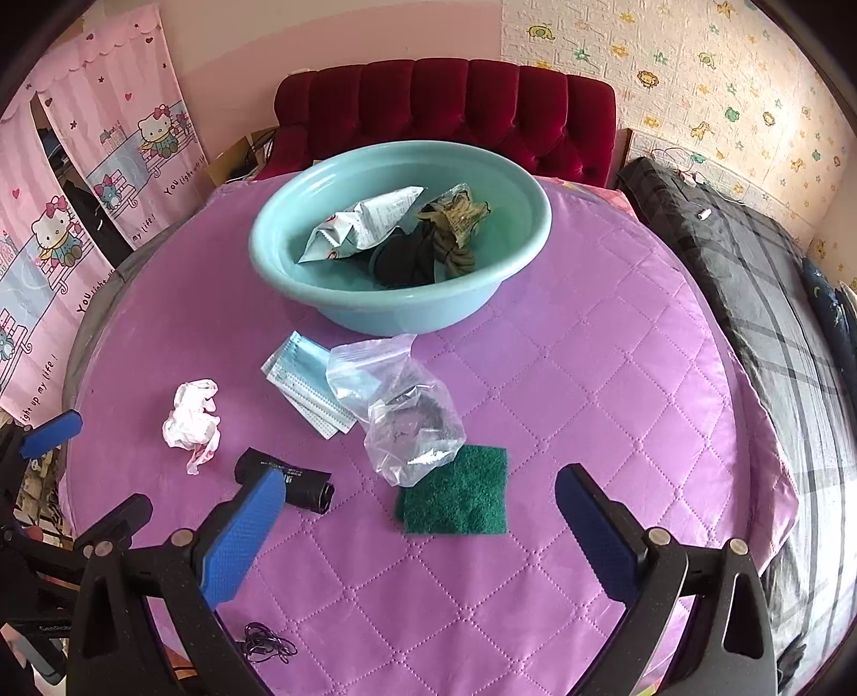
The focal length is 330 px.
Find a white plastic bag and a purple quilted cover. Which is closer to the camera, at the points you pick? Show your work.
White plastic bag: at (403, 407), depth ≈ 20.5 cm
Purple quilted cover: at (596, 358), depth ≈ 26.4 cm
Compare the depths: 20.5 < 26.4
Answer: white plastic bag
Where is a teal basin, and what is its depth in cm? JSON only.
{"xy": [501, 187], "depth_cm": 29.4}
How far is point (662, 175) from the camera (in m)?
0.821
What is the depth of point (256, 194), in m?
0.450
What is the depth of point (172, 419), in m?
0.216
